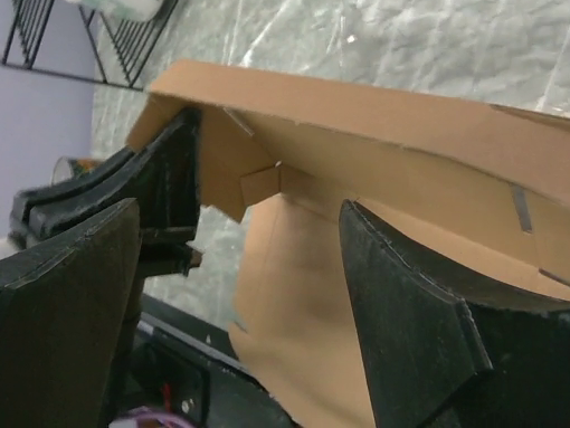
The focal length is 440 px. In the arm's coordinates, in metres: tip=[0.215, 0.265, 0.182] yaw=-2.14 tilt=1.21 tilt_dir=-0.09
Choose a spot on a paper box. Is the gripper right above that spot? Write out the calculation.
Paper box: at (505, 170)
Spot straight below the gripper: (445, 209)
Offset right in the image ≈ 0.063 m
Offset up in the image ≈ 0.013 m
Image right, in the arm's axes = (cos(yaw), sin(yaw)) = (cos(-2.14), sin(-2.14)) = (-0.539, -0.842)
Image up, in the arm's axes = (-sin(yaw), cos(yaw)) = (0.842, -0.539)
Move = offset right * image right + offset up * image up = 0.063 * (-0.539, -0.842) + 0.013 * (0.842, -0.539) = (-0.023, -0.060) m
New position = tip + move = (0.215, 0.265) + (-0.023, -0.060) = (0.192, 0.205) m
Length of the move = sqrt((-0.023)^2 + (-0.060)^2) = 0.064 m
Lined up (within 0.02 m)? 0.064 >= 0.02, so no
